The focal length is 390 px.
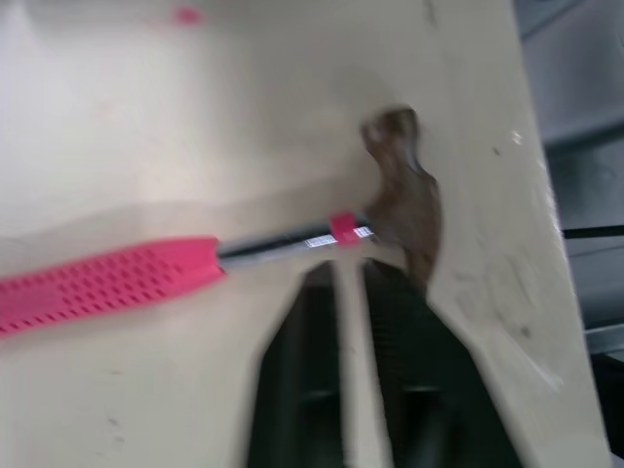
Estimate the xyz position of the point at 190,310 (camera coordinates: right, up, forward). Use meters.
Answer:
(-0.046, -0.028, 0.141)

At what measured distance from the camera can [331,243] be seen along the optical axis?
0.126 m

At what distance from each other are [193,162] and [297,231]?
0.163 feet

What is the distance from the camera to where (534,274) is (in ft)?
0.445

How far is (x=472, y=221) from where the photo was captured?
0.135m

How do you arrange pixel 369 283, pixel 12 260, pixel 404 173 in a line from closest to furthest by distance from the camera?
pixel 369 283, pixel 404 173, pixel 12 260

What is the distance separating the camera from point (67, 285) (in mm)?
132

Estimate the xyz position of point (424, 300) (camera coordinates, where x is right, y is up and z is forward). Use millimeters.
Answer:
(23, -14, 80)

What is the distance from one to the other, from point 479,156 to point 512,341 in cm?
6.7

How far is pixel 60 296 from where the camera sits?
5.20 inches

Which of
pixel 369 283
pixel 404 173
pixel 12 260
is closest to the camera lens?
pixel 369 283

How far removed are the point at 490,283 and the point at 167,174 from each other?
125 mm

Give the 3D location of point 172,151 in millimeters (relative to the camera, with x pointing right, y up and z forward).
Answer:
(-54, 31, 143)

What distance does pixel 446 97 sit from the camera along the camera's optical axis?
13.6 centimetres

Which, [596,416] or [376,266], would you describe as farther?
[596,416]

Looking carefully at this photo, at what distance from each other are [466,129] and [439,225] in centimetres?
4.0

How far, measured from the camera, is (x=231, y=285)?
0.458ft

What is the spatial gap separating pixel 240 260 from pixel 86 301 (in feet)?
0.182

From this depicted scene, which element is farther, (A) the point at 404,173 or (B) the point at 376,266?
(A) the point at 404,173

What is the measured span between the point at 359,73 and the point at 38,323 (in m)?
0.144

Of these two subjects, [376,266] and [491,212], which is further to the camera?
[491,212]

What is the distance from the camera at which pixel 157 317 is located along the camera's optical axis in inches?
5.58

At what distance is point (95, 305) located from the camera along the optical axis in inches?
5.15
